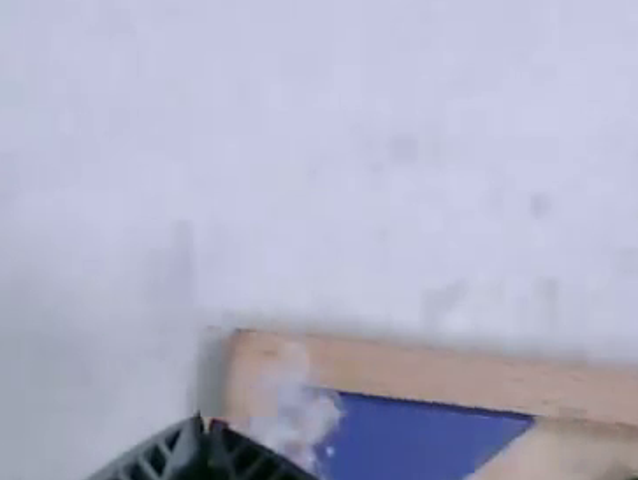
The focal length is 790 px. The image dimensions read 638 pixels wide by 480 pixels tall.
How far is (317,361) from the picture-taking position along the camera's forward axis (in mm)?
147

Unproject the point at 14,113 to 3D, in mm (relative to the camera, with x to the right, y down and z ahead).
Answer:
(-55, -23, 144)

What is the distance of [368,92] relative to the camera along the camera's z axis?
155 millimetres

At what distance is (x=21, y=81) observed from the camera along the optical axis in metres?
0.144

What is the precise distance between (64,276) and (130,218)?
16 millimetres

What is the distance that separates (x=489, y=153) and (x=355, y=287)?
1.43 inches

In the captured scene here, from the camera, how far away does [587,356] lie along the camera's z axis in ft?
0.515

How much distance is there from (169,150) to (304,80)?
0.094ft

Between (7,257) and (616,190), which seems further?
(616,190)

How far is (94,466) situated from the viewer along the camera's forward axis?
140mm

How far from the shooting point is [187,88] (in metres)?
0.149

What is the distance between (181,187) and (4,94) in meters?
0.036

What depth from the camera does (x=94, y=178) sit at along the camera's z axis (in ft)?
0.475

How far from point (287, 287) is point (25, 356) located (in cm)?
5.0

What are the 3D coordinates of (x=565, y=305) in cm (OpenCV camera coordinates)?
(4.7, 1.3, 15.7)

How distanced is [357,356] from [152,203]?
0.048 m

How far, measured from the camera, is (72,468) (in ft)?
0.457

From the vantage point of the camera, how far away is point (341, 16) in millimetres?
155

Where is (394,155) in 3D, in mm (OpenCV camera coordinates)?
(14, -16, 154)
